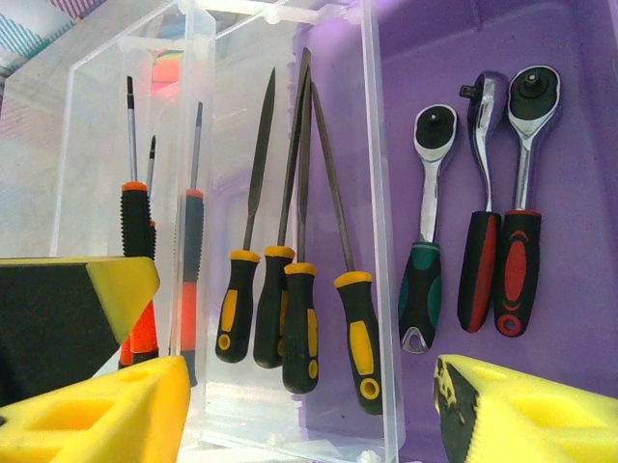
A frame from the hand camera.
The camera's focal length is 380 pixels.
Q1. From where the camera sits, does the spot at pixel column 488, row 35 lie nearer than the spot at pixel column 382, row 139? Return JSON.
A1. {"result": false}

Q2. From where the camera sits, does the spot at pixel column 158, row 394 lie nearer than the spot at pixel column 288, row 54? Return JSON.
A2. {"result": true}

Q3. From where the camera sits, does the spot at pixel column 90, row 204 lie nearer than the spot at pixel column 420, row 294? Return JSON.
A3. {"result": false}

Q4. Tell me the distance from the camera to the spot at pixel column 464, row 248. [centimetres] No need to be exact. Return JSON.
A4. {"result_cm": 22}

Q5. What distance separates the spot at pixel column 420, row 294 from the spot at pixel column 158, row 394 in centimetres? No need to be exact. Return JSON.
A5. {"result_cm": 17}

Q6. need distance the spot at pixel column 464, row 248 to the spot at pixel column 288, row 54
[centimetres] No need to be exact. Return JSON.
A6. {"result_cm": 16}

